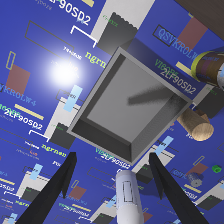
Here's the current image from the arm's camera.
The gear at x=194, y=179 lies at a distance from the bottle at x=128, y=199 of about 17.4 centimeters.
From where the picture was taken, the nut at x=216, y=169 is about 34.1 centimeters away.
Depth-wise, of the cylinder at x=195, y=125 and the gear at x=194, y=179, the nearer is the cylinder.
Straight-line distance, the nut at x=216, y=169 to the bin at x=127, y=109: 26.9 centimeters.
